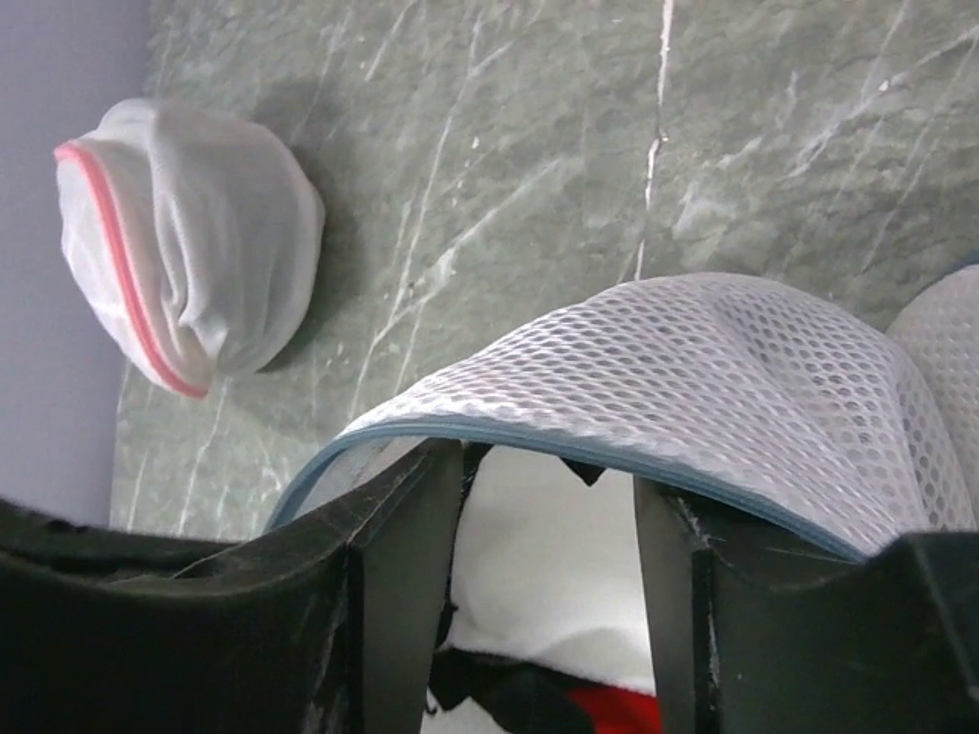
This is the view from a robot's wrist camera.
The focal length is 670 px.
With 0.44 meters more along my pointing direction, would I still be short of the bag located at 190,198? No
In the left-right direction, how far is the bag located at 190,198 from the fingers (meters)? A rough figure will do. I'd say 0.18 meters to the left.
